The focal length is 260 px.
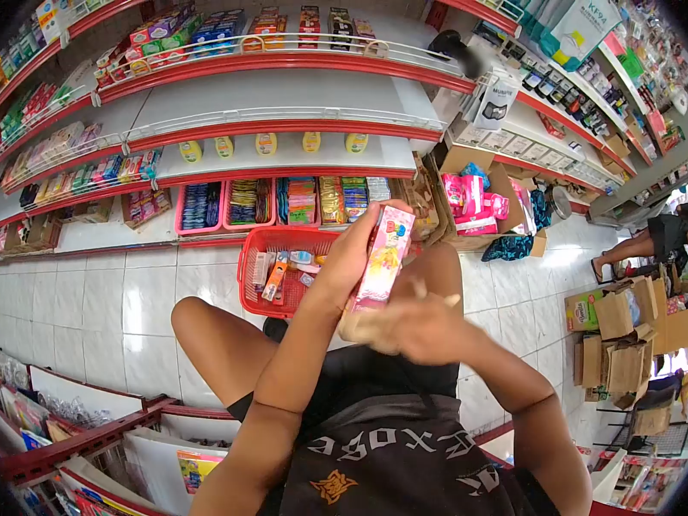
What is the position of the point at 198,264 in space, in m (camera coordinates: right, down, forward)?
(-0.599, 0.025, 0.967)

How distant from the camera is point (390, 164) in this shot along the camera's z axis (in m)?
0.830

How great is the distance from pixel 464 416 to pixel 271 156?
4.426ft

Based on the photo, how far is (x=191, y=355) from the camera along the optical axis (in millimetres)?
428

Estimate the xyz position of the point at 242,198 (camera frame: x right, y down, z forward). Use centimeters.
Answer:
(-38.5, -22.7, 93.3)

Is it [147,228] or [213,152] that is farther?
[147,228]

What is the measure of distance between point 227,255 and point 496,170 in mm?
1221

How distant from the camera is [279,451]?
25.2cm

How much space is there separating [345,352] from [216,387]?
32.7cm

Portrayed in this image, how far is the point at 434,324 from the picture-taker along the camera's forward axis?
274mm

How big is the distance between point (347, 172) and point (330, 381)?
648 millimetres

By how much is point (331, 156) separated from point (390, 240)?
0.605 meters

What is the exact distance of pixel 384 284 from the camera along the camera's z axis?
29.1 centimetres

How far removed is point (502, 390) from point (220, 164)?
913mm

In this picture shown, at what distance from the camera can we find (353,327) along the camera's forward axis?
0.897ft

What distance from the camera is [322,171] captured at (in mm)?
830

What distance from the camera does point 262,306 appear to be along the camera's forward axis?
0.967m

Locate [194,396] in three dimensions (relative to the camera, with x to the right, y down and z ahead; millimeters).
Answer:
(-629, 586, 869)

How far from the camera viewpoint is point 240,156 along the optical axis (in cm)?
74.2
